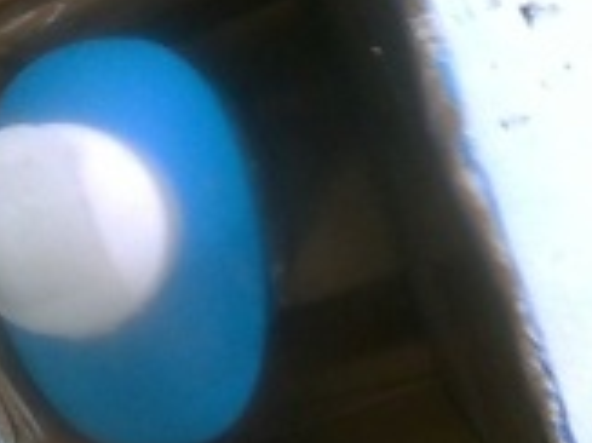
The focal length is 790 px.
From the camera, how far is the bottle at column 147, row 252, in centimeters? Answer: 11.6
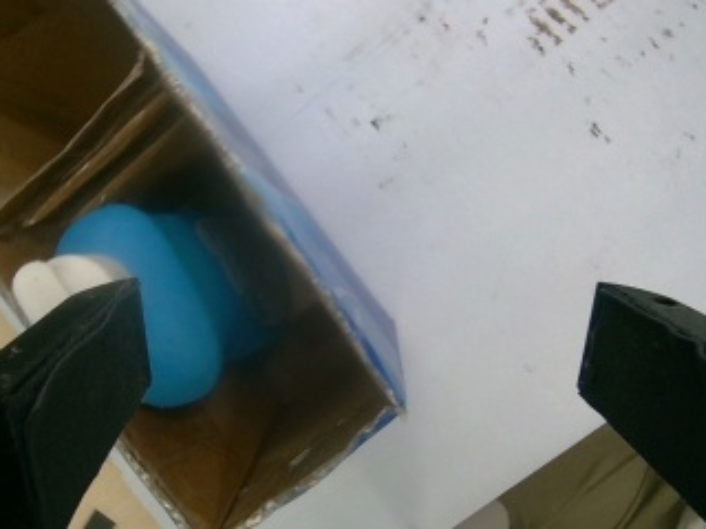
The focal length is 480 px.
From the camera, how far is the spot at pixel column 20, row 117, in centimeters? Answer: 26.2
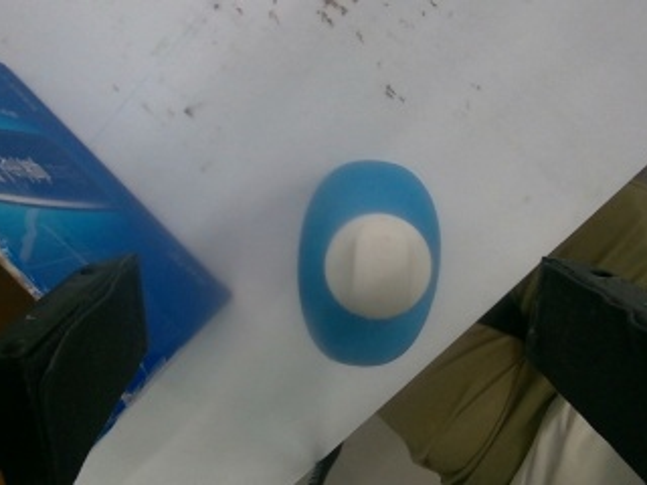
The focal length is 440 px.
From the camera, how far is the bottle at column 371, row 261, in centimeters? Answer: 13.0
